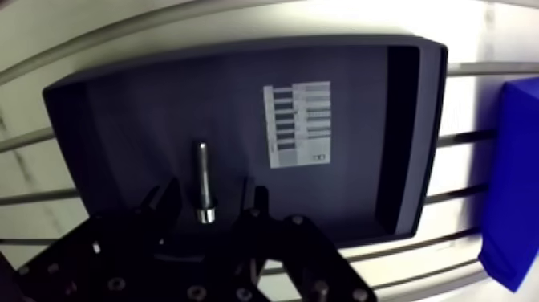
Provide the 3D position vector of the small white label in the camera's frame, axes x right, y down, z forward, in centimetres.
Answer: (1.6, -3.0, 16.3)
